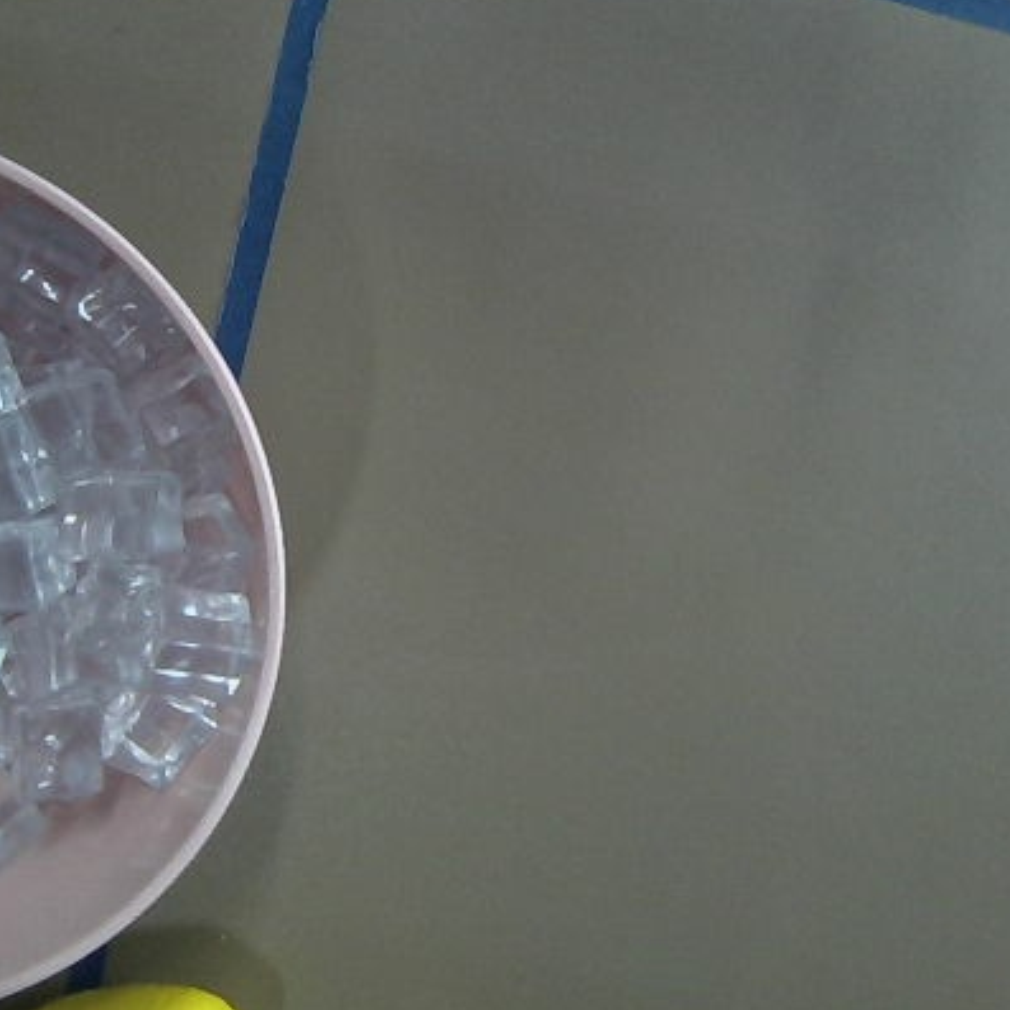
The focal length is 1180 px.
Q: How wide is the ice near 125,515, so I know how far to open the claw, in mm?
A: Probably around 30mm.
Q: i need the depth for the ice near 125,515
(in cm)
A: Its depth is about 29.2cm.
